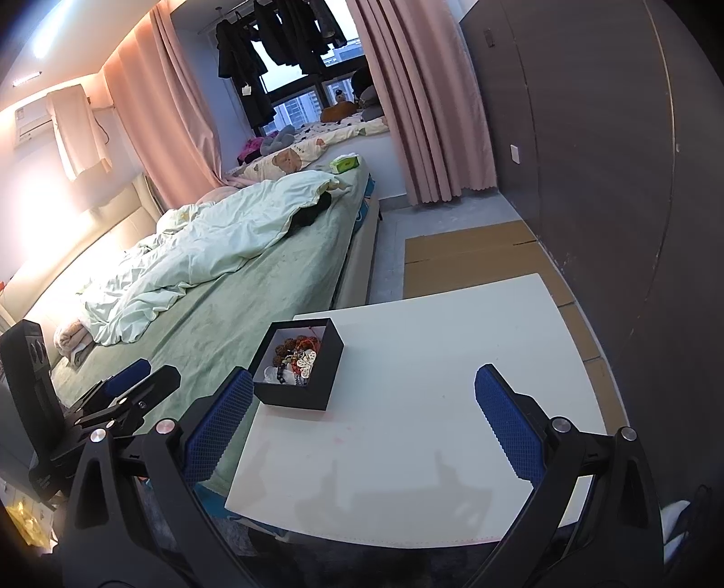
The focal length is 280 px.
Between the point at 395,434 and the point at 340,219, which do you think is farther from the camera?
the point at 340,219

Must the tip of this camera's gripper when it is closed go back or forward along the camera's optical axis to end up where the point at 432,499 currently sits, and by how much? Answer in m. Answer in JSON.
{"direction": "forward", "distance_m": 0.080}

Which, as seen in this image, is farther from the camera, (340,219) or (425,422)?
(340,219)

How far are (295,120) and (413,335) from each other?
2.78 m

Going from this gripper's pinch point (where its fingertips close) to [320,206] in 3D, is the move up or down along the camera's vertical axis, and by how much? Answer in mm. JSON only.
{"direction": "up", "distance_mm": 332}

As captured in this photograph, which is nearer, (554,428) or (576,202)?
(554,428)

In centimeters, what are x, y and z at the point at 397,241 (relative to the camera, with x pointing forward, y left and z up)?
(154.6, -19.6, 27.6)

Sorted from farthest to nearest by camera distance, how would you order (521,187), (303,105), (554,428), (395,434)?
(303,105) → (521,187) → (395,434) → (554,428)

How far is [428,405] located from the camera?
0.30 metres

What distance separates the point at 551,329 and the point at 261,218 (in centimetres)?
89.4

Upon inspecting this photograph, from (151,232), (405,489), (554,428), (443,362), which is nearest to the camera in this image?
(554,428)

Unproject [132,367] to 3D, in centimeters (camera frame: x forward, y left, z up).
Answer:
(19.3, 22.2, -7.4)

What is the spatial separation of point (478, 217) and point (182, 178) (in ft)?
7.42

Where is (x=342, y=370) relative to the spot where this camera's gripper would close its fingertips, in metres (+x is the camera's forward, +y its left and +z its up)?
(0.255, 0.030, -0.077)

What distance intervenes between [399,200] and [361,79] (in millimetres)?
976

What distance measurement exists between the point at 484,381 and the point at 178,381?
0.617 ft

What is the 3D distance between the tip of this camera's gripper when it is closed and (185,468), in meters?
0.09

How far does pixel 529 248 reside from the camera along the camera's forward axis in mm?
1122

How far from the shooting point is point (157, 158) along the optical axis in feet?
5.55

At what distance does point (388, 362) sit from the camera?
14.61 inches

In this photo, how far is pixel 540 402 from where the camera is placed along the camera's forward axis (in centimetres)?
24.4

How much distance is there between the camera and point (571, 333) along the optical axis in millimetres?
730

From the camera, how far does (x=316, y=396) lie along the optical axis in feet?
1.06

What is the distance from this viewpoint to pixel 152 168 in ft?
5.73

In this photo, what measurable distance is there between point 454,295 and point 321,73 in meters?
2.29

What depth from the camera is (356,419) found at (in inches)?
12.36

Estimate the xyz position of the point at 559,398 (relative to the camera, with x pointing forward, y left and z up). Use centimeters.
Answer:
(23.5, -21.8, -12.0)
